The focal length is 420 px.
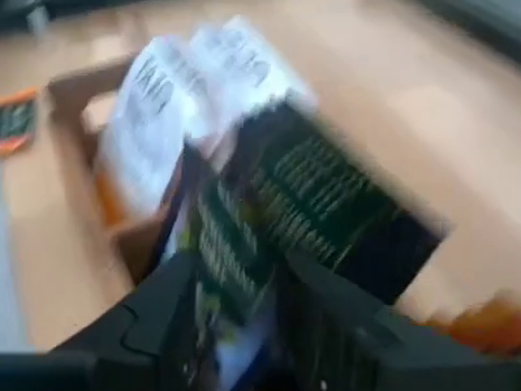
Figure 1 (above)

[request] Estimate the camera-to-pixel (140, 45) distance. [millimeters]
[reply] About 336 mm.
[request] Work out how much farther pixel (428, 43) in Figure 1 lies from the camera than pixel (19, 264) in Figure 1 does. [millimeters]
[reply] About 136 mm.
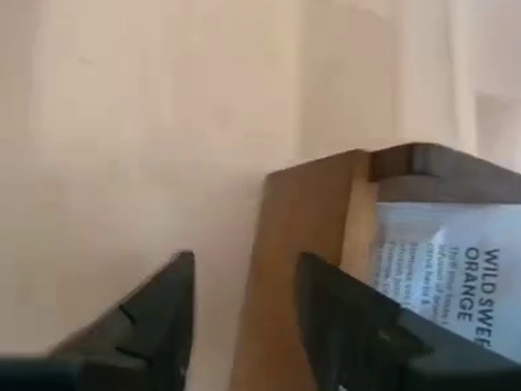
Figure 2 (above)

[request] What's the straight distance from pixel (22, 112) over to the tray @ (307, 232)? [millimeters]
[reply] About 91 mm.
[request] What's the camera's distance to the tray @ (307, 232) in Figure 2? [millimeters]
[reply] About 119 mm.
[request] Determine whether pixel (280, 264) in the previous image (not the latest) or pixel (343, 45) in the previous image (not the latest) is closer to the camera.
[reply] Pixel (280, 264) in the previous image (not the latest).
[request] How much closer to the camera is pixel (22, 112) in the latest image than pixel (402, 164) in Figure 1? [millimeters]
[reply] 116 mm.
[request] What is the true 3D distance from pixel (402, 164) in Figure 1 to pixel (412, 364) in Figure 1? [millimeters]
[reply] About 189 mm.
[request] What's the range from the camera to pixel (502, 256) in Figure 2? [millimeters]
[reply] About 104 mm.
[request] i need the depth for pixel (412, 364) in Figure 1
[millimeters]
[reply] About 59 mm.
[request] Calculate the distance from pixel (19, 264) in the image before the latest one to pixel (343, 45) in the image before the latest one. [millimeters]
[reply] About 265 mm.
